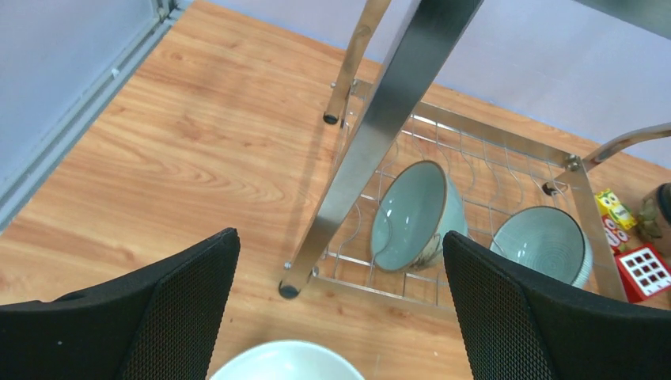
What depth would a depth sensor at the camera report for pixel (56, 278)? Answer: about 12.4 inches
Please tell me the depth of pixel (515, 111) as seen from the camera. Answer: about 25.8 inches
how far between pixel (253, 306) and pixel (56, 278) Answer: about 7.2 inches
